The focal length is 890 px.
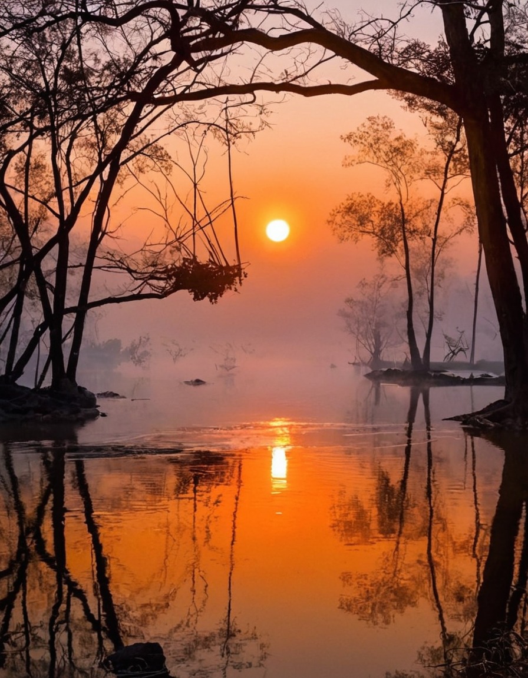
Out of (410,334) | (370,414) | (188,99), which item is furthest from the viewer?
(410,334)

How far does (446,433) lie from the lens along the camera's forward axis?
673 inches

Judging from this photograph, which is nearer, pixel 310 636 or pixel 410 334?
pixel 310 636

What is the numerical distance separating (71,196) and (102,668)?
20191 mm

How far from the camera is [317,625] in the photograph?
4.89 meters

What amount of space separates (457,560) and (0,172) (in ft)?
62.0

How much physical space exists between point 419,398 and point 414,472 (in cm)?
2034

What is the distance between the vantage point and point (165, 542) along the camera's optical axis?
6.89 m

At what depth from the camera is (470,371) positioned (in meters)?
71.1

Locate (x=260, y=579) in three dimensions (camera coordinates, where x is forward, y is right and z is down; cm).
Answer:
(584, -2, 159)

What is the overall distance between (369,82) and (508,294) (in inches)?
191

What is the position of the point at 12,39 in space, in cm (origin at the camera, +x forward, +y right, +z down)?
(1521, -433, -516)

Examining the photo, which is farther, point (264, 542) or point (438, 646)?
point (264, 542)

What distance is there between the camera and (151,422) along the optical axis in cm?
1973

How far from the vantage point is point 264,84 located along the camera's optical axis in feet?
53.9

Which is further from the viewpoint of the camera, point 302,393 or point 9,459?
point 302,393

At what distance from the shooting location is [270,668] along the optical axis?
167 inches

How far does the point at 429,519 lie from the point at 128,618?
3743mm

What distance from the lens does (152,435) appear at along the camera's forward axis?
1662 centimetres

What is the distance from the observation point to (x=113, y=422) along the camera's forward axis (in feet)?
65.0

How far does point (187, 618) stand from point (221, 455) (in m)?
8.34

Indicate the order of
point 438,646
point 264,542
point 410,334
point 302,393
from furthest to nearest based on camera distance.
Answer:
point 410,334 → point 302,393 → point 264,542 → point 438,646

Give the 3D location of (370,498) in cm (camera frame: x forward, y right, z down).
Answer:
(911, 110, 164)
